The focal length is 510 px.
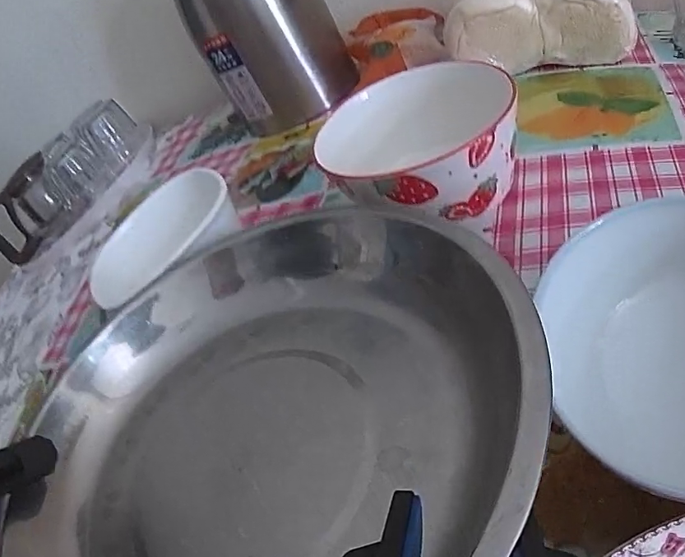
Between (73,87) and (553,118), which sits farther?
(73,87)

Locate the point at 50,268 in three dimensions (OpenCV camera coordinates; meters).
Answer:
(-0.385, -0.031, 0.585)

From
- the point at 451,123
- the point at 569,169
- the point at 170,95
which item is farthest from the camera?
the point at 170,95

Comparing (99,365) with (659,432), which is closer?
(659,432)

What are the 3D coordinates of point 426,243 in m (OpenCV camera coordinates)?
(0.029, -0.013, 0.175)

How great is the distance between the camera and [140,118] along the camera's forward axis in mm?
730

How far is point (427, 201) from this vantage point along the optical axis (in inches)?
9.54

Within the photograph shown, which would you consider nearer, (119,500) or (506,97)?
(119,500)

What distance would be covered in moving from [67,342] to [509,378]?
0.426 m

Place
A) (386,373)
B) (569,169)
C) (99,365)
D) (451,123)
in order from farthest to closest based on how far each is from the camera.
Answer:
(451,123)
(569,169)
(99,365)
(386,373)

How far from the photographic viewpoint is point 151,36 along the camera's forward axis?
61.8 cm

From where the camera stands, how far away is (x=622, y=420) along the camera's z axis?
14.2 centimetres

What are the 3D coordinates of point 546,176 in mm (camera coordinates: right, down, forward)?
(116, -63, 275)

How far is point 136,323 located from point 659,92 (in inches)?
14.00

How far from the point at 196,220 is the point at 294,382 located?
0.217 meters

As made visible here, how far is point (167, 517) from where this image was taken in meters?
0.176

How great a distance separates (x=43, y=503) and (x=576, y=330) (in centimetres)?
24.0

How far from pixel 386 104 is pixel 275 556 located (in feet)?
0.857

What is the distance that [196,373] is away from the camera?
222 mm

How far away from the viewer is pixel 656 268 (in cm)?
16.4

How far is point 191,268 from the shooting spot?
0.792ft

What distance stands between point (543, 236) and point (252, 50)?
1.048 ft

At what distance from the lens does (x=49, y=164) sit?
58.7cm
